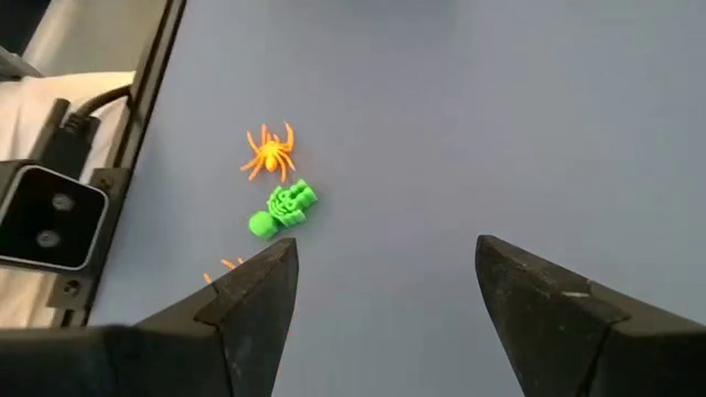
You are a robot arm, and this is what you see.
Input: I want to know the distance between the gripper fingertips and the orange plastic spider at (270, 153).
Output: 11 centimetres
